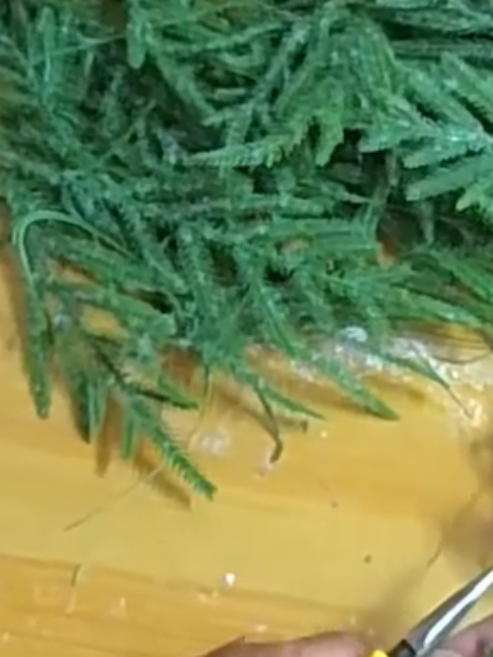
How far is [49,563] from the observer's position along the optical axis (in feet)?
1.59

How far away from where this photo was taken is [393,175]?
523 mm

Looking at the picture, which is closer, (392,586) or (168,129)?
(392,586)

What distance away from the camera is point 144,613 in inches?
18.57

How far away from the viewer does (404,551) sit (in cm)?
48.2

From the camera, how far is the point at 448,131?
20.13 inches

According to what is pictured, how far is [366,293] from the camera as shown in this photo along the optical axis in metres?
0.50

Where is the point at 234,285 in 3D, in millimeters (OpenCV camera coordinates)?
(-6, -23, 510)

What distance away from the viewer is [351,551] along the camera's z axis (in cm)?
48.5

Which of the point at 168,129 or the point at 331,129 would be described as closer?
the point at 331,129

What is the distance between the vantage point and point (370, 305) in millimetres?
495

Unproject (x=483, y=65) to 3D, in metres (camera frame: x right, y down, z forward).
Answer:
(0.140, -0.155, 0.566)

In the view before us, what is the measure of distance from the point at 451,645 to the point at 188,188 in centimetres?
25.6

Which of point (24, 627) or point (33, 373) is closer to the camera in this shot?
point (24, 627)

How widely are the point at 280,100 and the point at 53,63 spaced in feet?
0.51

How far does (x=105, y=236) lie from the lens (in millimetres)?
533

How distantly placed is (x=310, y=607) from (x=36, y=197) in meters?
0.26

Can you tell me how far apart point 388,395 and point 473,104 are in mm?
160

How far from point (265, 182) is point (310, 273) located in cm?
6.4

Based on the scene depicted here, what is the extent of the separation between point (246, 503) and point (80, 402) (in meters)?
0.10

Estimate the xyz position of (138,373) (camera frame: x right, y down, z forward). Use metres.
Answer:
(-0.051, 0.020, 0.489)
